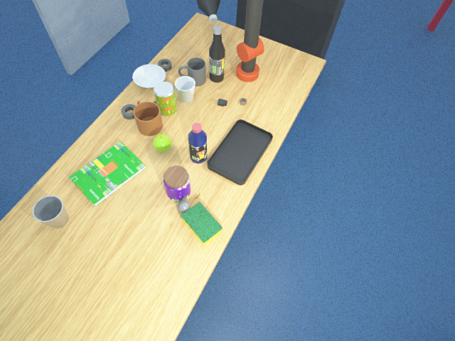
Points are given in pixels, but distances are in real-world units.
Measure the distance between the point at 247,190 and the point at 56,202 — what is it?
588 millimetres

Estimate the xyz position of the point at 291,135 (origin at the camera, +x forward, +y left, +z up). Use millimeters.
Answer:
(2188, -412, 225)

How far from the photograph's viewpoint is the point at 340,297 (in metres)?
1.690

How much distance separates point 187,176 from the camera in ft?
3.377

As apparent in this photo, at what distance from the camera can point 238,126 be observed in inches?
49.57

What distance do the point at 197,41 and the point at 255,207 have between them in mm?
929

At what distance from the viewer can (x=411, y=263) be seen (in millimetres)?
1792

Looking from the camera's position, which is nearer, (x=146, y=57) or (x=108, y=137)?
(x=108, y=137)

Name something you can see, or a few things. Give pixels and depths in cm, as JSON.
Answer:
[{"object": "book", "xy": [107, 173], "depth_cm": 112.3}]

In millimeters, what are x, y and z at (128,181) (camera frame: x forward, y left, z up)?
(1127, 327, -36)

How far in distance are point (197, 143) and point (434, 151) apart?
1.780 metres

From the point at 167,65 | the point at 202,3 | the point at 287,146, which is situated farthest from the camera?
the point at 287,146

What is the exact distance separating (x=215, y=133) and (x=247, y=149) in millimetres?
137

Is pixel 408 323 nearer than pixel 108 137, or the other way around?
pixel 108 137

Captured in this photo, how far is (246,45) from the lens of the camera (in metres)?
1.249

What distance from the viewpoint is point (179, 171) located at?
1.037m

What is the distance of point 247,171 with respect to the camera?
3.815ft

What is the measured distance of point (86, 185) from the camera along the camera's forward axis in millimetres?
1097
